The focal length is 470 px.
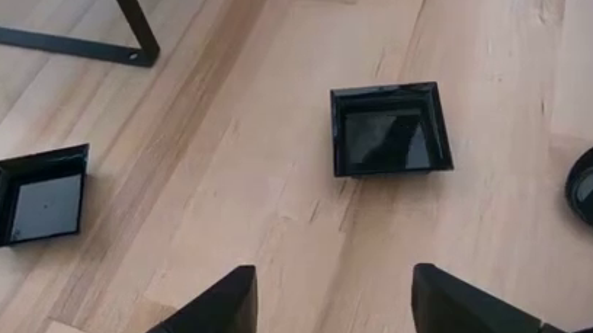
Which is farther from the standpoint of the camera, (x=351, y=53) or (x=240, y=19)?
(x=240, y=19)

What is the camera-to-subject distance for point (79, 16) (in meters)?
0.388

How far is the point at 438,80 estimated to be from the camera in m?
0.301

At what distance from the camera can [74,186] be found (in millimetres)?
284

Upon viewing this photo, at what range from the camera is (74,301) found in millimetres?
245

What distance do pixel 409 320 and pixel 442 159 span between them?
0.297 feet

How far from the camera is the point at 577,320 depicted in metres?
0.209

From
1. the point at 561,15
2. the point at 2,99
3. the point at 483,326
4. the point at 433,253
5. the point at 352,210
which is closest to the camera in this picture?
the point at 483,326

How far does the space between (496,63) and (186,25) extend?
0.724 feet

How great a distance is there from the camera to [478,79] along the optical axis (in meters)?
0.297

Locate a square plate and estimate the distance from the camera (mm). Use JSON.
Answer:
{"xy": [391, 131], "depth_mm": 276}

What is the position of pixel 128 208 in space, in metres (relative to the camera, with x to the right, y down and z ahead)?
(-0.099, 0.025, 0.275)

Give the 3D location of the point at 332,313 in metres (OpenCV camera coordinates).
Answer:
(0.017, 0.072, 0.225)

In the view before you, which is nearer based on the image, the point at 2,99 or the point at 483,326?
the point at 483,326

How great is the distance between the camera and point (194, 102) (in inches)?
12.47

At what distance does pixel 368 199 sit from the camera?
0.259 meters

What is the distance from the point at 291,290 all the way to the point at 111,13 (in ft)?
0.912

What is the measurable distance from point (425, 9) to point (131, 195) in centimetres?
23.5
